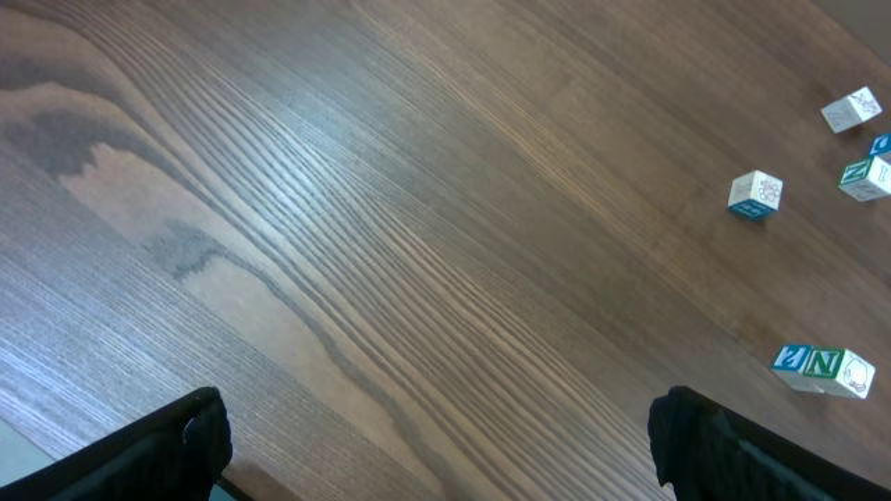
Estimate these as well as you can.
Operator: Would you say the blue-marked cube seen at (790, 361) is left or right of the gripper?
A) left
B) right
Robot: B
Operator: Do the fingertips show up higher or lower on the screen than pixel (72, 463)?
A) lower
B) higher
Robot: B
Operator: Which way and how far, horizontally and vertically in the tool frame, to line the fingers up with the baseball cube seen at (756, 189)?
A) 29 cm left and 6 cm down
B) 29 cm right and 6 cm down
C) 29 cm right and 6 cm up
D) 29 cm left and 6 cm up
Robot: B
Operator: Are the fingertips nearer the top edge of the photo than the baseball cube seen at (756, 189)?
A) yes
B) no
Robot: B
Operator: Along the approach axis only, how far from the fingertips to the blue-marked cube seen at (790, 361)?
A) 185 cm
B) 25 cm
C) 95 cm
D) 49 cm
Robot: B
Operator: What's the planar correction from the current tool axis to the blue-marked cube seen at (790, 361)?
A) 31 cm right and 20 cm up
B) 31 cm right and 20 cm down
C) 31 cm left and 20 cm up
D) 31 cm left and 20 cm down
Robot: B
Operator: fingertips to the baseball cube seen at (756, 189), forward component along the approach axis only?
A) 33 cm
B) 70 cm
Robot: A
